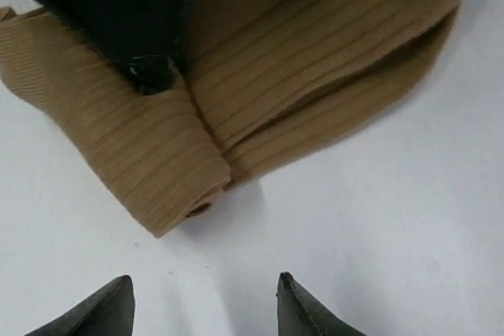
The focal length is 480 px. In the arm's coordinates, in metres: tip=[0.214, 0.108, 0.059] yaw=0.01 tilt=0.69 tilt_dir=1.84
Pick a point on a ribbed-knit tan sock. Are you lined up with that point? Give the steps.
Ribbed-knit tan sock: pixel (314, 32)
Spot straight below the gripper: (235, 247)
Gap right in the picture ≈ 0.030 m
Gap up in the picture ≈ 0.081 m
Picture right, in the arm's axes = (cos(yaw), sin(yaw)) = (cos(0.01), sin(0.01)) = (1.000, 0.010)
Picture up, in the arm's axes = (-sin(yaw), cos(yaw)) = (-0.010, 1.000)
Move = gap right × picture right + gap up × picture up = 0.030 × (1.000, 0.010) + 0.081 × (-0.010, 1.000) = (0.029, 0.081) m
Goal = tip + move = (0.214, 0.108) + (0.029, 0.081) = (0.243, 0.189) m
Distance to move = √(0.029² + 0.081²) = 0.086 m
Lined up (within 0.02 m)? 0.086 ≥ 0.02, so no
